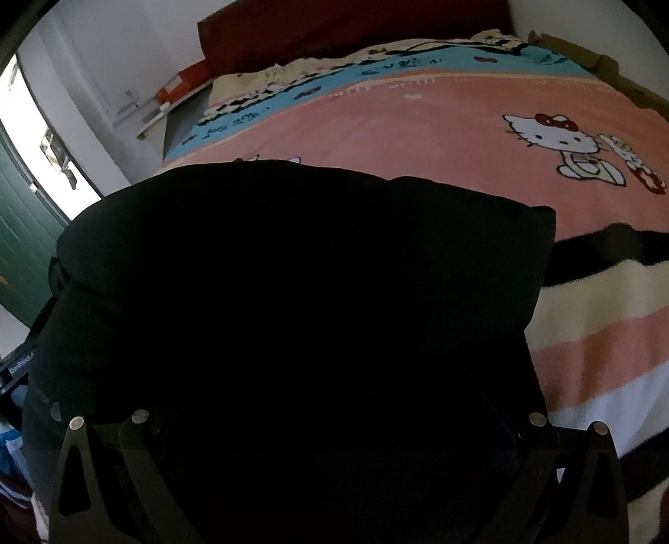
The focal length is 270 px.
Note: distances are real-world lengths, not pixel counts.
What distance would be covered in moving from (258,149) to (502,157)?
402 millimetres

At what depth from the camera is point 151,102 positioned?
0.911m

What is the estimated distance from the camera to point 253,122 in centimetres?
61.4

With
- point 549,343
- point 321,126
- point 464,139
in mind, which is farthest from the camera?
point 321,126

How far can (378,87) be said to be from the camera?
487 mm

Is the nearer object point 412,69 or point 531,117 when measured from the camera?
point 531,117

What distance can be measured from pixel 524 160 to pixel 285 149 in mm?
349

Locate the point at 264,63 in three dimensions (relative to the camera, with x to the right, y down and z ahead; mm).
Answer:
(-329, -969, 933)

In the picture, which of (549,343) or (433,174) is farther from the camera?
(433,174)

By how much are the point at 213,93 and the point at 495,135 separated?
1.281m

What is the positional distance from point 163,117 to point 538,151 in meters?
1.306

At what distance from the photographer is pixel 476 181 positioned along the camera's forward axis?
0.229 metres

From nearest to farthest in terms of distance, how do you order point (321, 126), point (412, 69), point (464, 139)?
point (464, 139)
point (321, 126)
point (412, 69)

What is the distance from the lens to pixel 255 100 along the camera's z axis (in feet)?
2.623

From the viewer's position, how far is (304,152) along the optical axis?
37.2cm

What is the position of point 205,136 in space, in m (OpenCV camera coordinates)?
(-0.435, -0.461, 0.745)

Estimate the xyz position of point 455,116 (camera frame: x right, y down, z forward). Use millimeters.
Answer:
(180, -238, 325)

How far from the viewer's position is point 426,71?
1.674 ft

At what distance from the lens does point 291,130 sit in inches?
17.81

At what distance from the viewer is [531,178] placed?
8.27 inches

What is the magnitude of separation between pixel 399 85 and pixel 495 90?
0.678ft

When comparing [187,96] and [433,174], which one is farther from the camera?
[187,96]

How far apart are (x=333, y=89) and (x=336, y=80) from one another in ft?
0.332
